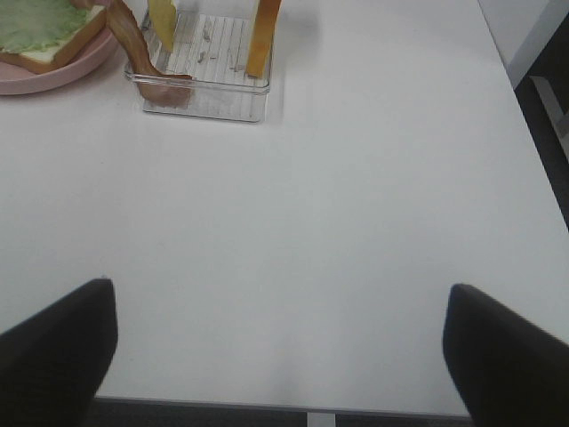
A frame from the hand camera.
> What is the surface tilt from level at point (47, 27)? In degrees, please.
around 2°
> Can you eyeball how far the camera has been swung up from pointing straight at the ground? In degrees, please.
around 32°
